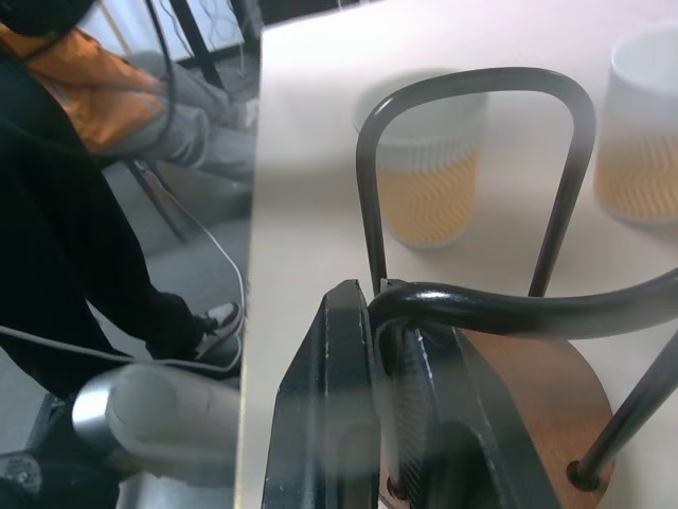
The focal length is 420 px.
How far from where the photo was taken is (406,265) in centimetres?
26.0

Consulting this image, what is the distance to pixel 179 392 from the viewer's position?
398mm

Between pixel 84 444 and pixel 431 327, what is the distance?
39.1cm

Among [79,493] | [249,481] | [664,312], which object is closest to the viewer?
[664,312]

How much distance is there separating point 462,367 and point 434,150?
165 millimetres

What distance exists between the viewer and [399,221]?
0.25 meters

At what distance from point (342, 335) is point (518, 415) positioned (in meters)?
0.03

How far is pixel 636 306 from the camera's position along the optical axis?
0.202 ft

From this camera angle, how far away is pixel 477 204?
0.28 m

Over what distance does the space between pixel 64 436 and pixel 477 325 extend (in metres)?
0.40

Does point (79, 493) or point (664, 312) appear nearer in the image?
point (664, 312)

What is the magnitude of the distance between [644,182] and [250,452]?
0.25 m

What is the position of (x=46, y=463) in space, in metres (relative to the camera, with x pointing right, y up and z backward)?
(-0.230, -0.167, -0.330)

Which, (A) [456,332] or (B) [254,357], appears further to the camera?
(B) [254,357]

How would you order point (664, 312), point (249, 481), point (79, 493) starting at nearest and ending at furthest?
point (664, 312), point (249, 481), point (79, 493)

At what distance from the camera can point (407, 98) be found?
0.384ft

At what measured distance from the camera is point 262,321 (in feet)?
0.84

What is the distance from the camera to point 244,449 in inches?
8.26

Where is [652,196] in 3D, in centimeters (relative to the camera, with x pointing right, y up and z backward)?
(17.8, 3.2, -23.1)

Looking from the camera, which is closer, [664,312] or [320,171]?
[664,312]

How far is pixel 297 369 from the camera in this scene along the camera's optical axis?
0.225ft

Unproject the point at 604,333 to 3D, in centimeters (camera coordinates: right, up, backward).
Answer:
(4.2, -1.2, -6.4)

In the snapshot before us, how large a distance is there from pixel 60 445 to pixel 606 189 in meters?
0.45
